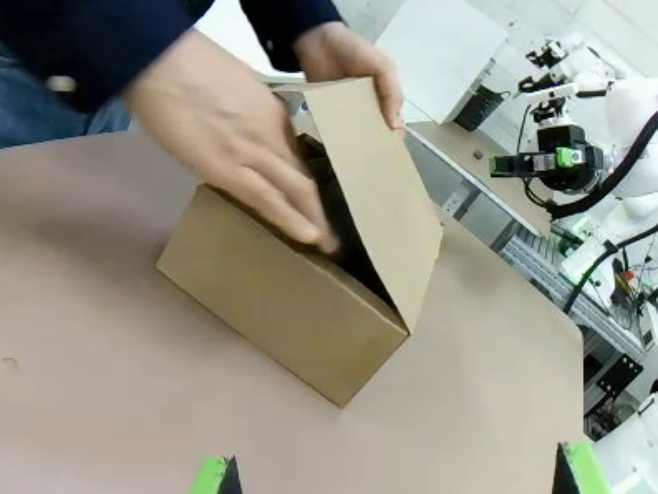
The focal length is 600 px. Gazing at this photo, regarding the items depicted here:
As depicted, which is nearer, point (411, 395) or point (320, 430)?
point (320, 430)

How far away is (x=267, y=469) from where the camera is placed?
35.4 centimetres

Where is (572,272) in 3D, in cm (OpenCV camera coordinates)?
(79.4, 7.8, 184.8)

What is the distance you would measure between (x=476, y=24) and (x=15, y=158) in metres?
1.961

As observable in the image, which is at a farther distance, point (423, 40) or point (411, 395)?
point (423, 40)

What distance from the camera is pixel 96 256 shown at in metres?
0.419

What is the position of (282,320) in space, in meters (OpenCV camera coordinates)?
(-0.033, 0.052, 0.426)

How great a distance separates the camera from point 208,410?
1.204 feet

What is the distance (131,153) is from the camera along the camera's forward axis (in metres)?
0.560

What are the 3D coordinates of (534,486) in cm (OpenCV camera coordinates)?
(19.0, 22.1, 50.2)

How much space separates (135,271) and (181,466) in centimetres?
16.6

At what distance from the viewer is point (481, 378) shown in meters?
0.607

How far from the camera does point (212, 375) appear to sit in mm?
393

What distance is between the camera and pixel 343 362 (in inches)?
16.68

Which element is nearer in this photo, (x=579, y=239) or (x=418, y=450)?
(x=418, y=450)

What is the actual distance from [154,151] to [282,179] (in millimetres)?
266

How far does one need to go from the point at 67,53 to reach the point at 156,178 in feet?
0.756

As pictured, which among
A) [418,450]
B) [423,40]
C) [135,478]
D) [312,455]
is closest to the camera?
[135,478]

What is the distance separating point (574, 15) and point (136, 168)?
3.079m

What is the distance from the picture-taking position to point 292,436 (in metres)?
0.391

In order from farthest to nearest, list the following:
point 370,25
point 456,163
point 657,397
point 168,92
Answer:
point 370,25 → point 456,163 → point 657,397 → point 168,92

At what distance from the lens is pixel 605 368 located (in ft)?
6.224

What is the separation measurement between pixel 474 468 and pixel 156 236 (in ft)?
1.088
